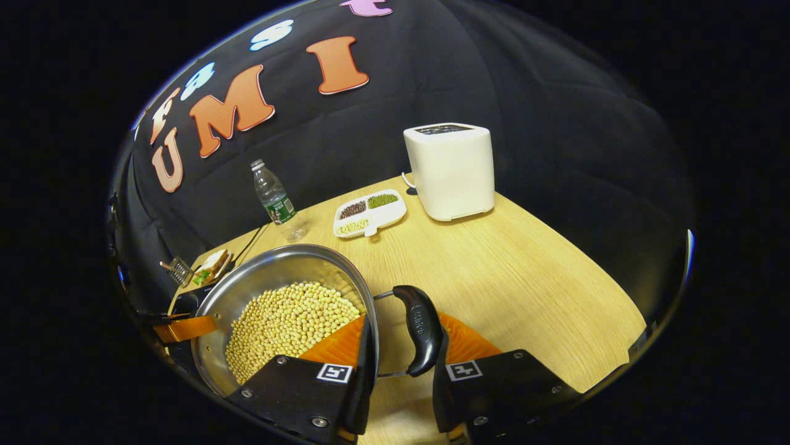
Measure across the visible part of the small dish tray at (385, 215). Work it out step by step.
True size ~ 16.4 cm
Edge pixels: (333, 227), (404, 203)
Apparent size = sqrt((404 - 333)**2 + (227 - 203)**2) = 75 px
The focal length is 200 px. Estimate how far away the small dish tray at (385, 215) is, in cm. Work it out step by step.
Distance from the camera = focal length * true size / apparent size = 200 * 16.4 / 75 = 43.7 cm
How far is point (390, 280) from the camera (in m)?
0.265
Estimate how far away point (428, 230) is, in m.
0.339
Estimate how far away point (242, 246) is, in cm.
50.3
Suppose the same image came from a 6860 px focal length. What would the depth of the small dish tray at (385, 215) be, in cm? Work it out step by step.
Distance from the camera = focal length * true size / apparent size = 6860 * 16.4 / 75 = 1500.1 cm
